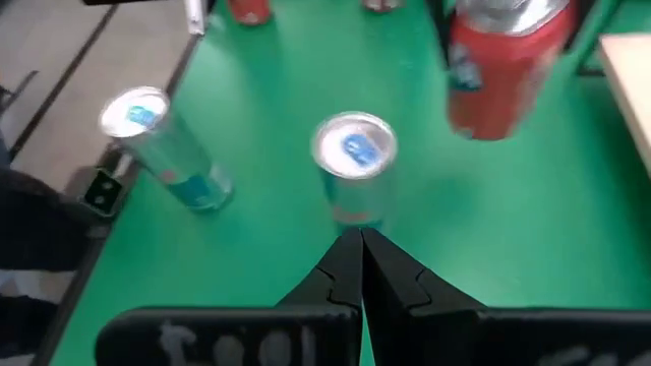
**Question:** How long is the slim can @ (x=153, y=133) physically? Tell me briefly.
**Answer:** 13.7 centimetres.

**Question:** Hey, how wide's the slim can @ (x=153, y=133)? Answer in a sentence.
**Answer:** My estimate is 4.8 centimetres.

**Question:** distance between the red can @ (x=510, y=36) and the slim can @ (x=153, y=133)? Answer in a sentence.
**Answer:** That's roughly 24.8 centimetres.

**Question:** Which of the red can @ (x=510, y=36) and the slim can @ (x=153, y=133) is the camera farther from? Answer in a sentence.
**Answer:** That would be the slim can.

